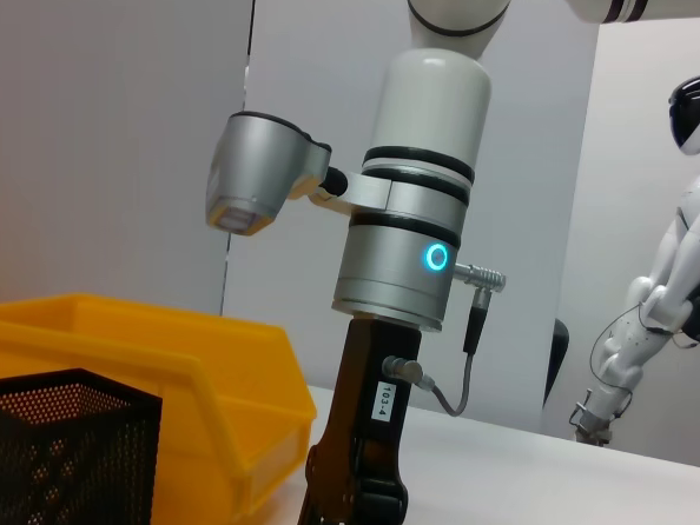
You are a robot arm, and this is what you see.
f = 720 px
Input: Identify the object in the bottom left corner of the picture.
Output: It is a black mesh container with an open top.
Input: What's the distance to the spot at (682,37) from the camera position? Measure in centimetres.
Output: It's about 240.6 centimetres away.
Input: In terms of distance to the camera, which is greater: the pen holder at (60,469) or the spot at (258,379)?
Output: Probably the spot at (258,379).
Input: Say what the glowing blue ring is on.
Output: On the silver section of the robot arm.
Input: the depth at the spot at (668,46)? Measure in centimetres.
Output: I'd say 241.6 centimetres.
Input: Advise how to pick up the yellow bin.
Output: Grip it by its rim and keep it level.
